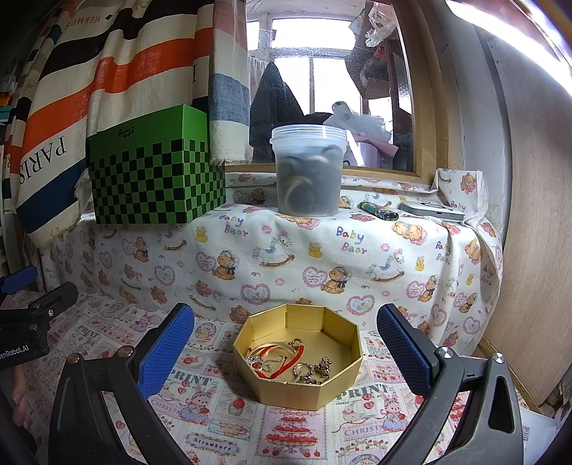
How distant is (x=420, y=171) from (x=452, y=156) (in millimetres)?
76

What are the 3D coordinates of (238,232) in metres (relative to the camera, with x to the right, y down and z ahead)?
(-0.054, -0.010, 0.241)

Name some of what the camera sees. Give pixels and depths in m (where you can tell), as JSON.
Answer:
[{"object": "lighter", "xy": [379, 211], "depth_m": 0.253}, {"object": "green checkered box", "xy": [157, 179], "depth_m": 0.206}, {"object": "gold octagonal box", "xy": [343, 372], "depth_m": 0.152}, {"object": "wooden panel", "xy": [536, 233]}, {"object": "lidded plastic tub", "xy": [309, 172], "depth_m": 0.233}]

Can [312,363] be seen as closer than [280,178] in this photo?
Yes

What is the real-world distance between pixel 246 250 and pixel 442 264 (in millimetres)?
249

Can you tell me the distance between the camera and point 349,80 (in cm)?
38.1

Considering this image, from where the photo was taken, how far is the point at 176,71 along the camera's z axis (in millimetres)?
252

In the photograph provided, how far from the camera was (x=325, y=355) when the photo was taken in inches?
8.52

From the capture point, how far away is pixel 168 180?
20.6 cm

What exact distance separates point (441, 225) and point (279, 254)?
206mm

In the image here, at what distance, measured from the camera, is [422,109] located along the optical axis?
31.2 centimetres

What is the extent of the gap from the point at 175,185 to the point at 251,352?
19.8 centimetres

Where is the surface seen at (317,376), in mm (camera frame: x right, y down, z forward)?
(32, 135, 188)

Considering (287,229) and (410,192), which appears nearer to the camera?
(287,229)

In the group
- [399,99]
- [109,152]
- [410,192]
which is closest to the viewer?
[109,152]

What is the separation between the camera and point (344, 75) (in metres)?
0.381

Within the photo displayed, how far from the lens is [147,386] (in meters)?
0.052

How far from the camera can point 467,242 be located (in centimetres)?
21.0
